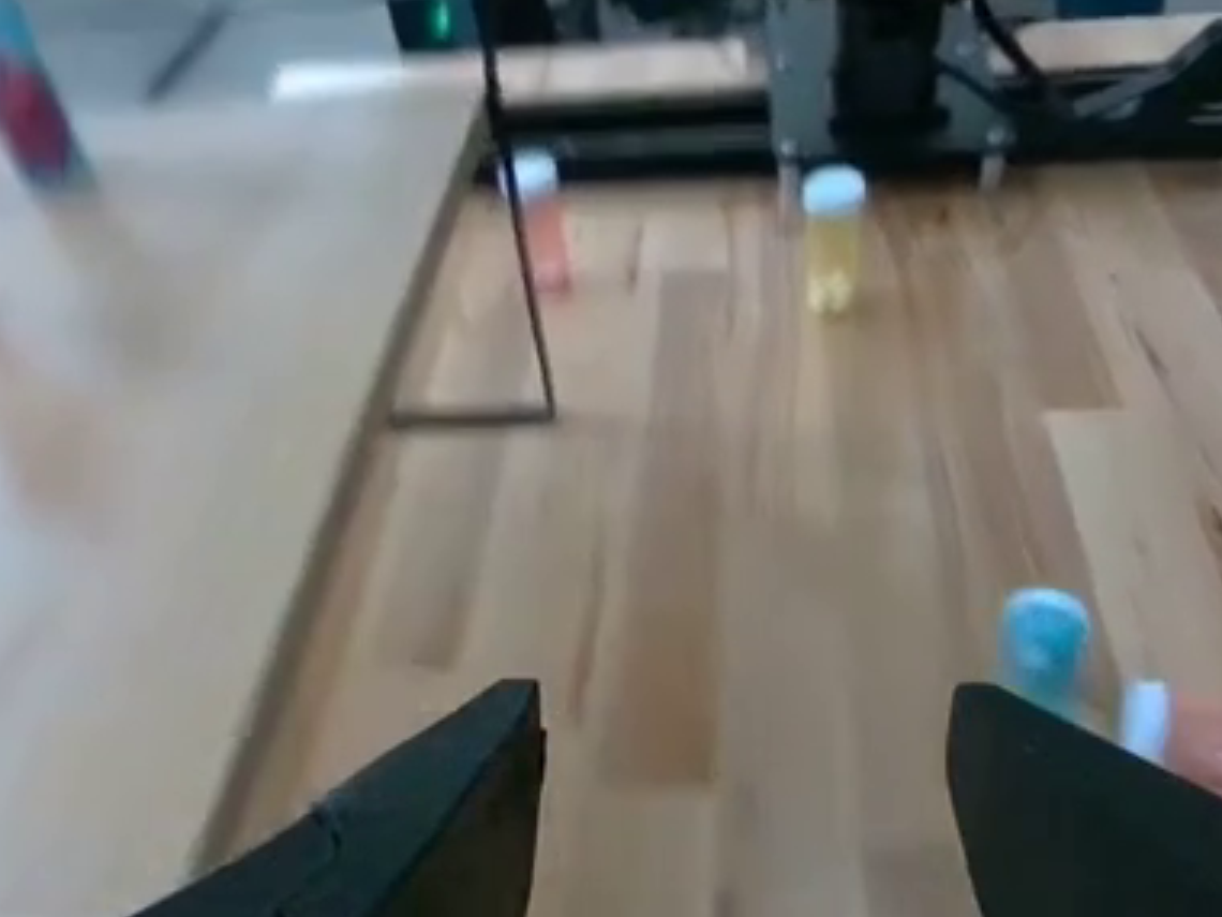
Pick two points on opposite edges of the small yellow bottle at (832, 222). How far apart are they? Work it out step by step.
True size ≈ 6.6 cm
Endpoints: (832, 165), (832, 313)
Size in pixels = 313 - 165 = 148 px
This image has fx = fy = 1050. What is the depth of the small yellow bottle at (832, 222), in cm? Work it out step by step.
Distance from the camera = focal length * true size / size in pixels = 1050 * 6.6 / 148 = 46.8 cm
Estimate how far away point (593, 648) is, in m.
0.369
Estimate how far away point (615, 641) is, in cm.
37.0
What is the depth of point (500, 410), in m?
0.459
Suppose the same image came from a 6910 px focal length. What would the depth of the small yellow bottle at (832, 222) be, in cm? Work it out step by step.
Distance from the camera = focal length * true size / size in pixels = 6910 * 6.6 / 148 = 308.1 cm
